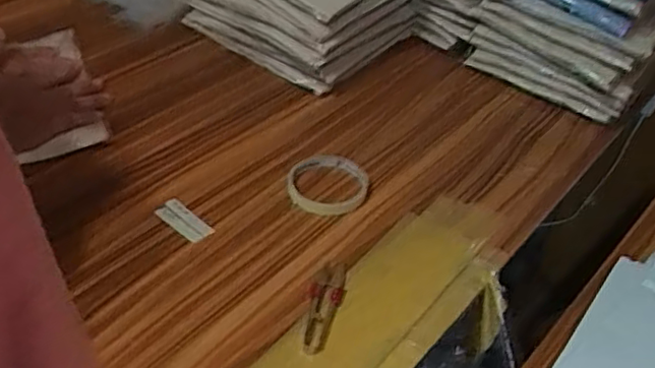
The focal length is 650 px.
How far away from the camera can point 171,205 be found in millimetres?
659

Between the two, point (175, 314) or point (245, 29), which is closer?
point (175, 314)

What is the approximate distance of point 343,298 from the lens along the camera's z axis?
0.58 metres

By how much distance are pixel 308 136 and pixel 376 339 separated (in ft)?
0.96

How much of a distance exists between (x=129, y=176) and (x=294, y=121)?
211 millimetres

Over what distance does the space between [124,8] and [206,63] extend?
185 millimetres

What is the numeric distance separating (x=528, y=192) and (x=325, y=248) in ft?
0.81

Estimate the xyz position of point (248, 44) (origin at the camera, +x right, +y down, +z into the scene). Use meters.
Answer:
(-0.106, -0.189, 0.877)

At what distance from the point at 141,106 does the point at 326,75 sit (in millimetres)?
231

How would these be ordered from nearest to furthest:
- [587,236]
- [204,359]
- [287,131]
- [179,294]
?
[204,359], [179,294], [287,131], [587,236]

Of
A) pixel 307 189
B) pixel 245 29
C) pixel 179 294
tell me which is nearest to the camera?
pixel 179 294

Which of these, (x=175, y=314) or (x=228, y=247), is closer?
(x=175, y=314)

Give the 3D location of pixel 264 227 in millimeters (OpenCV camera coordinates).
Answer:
(-62, 43, 648)

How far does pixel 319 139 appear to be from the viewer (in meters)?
0.76

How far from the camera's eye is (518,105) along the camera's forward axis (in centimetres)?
85.8

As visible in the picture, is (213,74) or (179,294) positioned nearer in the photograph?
(179,294)

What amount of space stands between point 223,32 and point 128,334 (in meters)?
0.49

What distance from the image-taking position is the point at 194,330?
552mm

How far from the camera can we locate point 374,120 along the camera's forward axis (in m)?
0.81

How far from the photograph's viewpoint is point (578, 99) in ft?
2.74

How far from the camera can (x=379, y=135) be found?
30.58 inches

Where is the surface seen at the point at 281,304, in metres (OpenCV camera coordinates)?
(-0.041, 0.106, 0.574)

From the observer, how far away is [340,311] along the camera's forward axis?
1.862 ft
